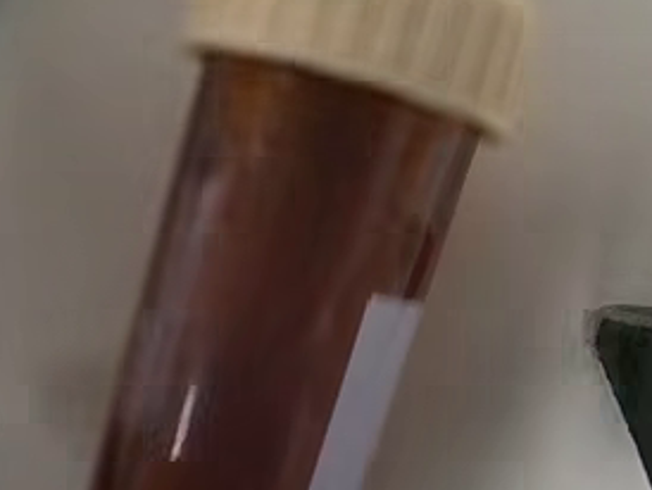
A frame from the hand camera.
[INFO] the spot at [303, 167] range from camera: 85mm.
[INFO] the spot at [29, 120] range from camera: 109mm.
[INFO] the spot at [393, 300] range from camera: 89mm.
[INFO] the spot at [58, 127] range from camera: 109mm.
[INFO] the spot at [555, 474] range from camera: 106mm.
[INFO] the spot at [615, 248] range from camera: 107mm.
